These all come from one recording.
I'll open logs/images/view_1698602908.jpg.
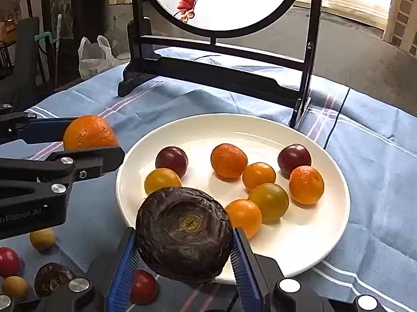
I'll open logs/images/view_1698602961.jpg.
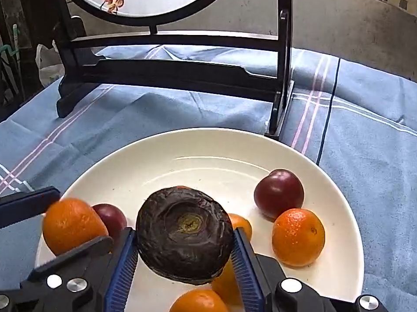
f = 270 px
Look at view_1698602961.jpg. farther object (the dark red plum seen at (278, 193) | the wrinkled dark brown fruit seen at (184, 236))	The dark red plum
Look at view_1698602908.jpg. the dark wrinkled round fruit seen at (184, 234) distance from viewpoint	10.8cm
